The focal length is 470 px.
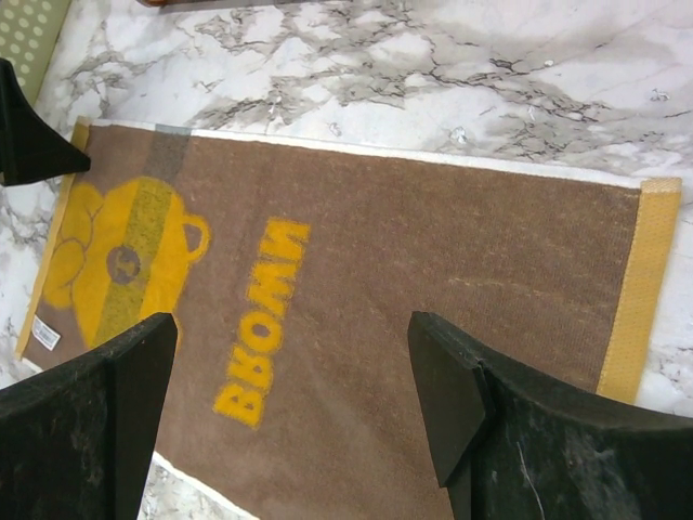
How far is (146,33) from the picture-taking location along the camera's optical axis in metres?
0.442

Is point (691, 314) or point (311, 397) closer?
point (691, 314)

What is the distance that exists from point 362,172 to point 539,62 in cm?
11.8

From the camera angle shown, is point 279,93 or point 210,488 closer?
point 210,488

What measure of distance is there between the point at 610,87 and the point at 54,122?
0.518 meters

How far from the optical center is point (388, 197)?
0.295 m

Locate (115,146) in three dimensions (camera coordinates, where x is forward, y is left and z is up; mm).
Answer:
(432, 220, 108)

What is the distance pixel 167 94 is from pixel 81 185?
13.0 centimetres

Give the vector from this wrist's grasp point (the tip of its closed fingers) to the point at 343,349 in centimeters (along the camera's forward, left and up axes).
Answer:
(14.2, -1.5, -3.6)

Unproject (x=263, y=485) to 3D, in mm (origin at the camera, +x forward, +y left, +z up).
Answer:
(298, 54, -146)

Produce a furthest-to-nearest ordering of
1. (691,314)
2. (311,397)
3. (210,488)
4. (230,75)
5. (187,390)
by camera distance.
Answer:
(230,75), (187,390), (210,488), (311,397), (691,314)

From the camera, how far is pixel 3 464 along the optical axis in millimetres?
61

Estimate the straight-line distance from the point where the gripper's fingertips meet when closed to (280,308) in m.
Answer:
0.170

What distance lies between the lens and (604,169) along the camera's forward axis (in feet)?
0.803

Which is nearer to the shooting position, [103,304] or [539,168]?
[539,168]

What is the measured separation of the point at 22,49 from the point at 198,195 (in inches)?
12.59

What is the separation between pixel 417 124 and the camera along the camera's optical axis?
29.6cm

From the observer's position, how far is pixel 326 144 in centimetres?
32.4

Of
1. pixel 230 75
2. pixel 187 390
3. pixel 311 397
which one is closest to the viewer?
pixel 311 397

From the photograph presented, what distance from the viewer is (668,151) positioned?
0.234 meters

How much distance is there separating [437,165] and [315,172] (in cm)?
8.5

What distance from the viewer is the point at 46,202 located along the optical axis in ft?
1.542

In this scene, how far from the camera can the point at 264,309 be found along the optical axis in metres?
0.322

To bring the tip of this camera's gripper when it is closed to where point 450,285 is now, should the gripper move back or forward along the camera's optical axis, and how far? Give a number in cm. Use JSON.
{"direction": "forward", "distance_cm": 12.0}

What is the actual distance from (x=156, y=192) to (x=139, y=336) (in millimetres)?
310

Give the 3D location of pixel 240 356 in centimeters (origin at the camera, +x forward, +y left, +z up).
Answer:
(32.3, 7.4, -6.8)

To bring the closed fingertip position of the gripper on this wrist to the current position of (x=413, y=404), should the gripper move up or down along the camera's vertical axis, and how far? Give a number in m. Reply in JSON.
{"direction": "down", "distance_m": 0.062}
